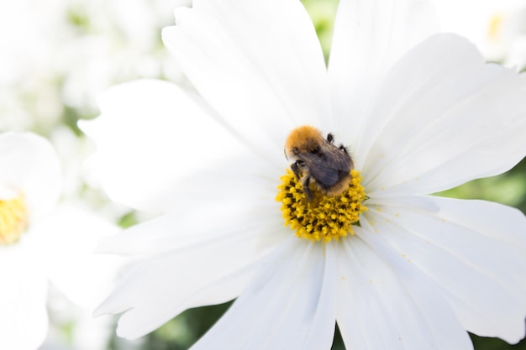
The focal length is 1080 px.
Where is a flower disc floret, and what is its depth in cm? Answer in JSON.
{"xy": [321, 209], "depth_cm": 16.4}
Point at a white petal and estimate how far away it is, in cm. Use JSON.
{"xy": [188, 267], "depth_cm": 16.5}
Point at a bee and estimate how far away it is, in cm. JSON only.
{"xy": [318, 161], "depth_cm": 15.5}
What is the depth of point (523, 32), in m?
0.20
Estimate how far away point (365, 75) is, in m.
0.16
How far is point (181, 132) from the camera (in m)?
0.17
